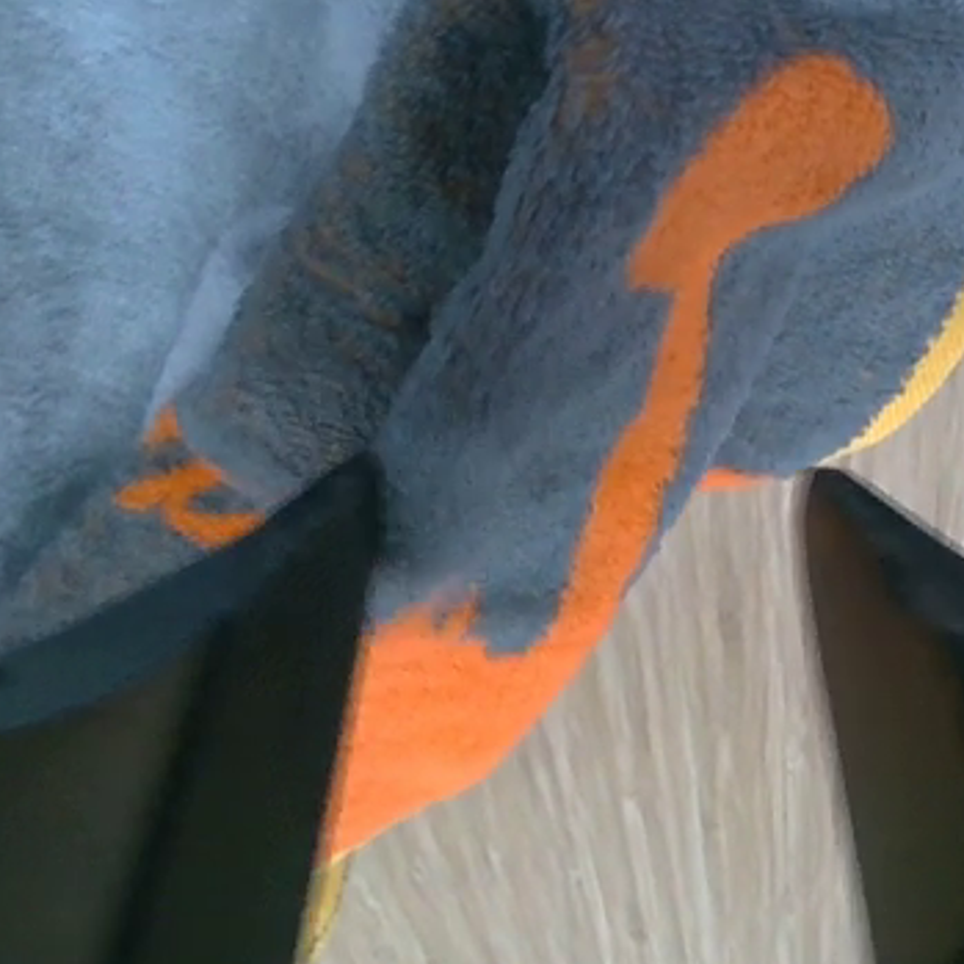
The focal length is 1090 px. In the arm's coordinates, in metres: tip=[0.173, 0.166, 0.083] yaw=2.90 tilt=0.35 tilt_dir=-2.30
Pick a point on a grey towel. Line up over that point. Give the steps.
Grey towel: at (70, 6)
Where the gripper would land: (592, 459)
Error right in the image ~ -0.072 m
Error up in the image ~ 0.049 m
Image right, in the arm's axes = (cos(yaw), sin(yaw)) = (cos(2.90), sin(2.90)) = (-0.971, 0.239)
Image up, in the arm's axes = (-sin(yaw), cos(yaw)) = (-0.239, -0.971)
Move = error right * image right + error up * image up = -0.072 * (-0.971, 0.239) + 0.049 * (-0.239, -0.971) = (0.058, -0.065) m
Goal = tip + move = (0.173, 0.166) + (0.058, -0.065) = (0.231, 0.101) m
Distance to move = sqrt(0.058**2 + (-0.065)**2) = 0.087 m
Lined up to begin with (within 0.02 m)? 0.087 >= 0.02, so no
